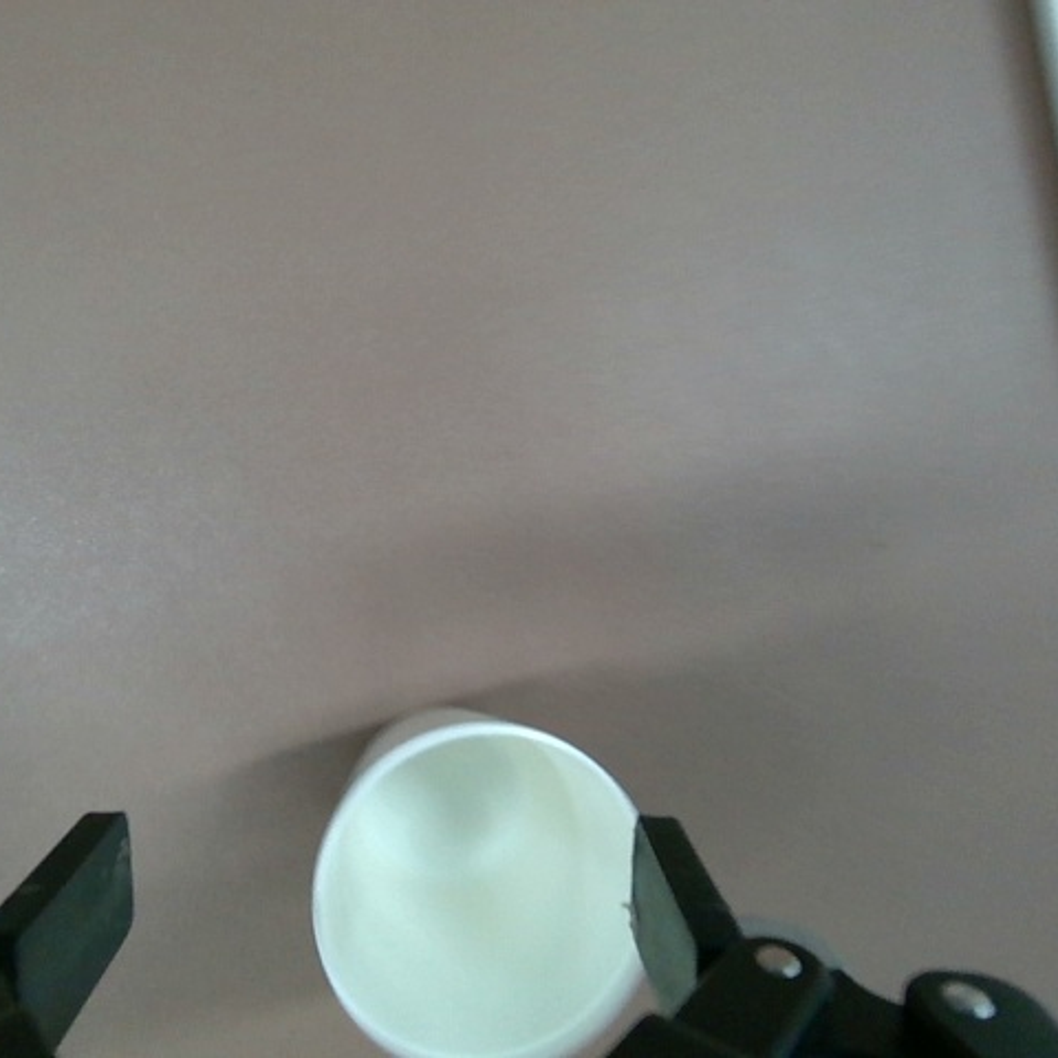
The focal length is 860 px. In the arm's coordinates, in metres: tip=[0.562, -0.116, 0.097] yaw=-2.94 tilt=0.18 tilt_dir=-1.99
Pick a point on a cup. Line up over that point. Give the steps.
Cup: at (474, 869)
Where the gripper would land: (369, 763)
Gap right in the image: about 0.032 m
Gap up in the image: about -0.036 m
Image right, in the arm's axes = (cos(yaw), sin(yaw)) = (cos(-2.94), sin(-2.94)) = (-0.980, -0.200)
Image up, in the arm's axes = (-sin(yaw), cos(yaw)) = (0.200, -0.980)
Move = gap right * image right + gap up * image up = 0.032 * (-0.980, -0.200) + (-0.036) * (0.200, -0.980) = (-0.039, 0.029) m
New position = tip + move = (0.562, -0.116) + (-0.039, 0.029) = (0.523, -0.087) m
Distance to move = sqrt((-0.039)^2 + 0.029^2) = 0.049 m
Already lined up (within 0.02 m)? 0.049 >= 0.02, so no
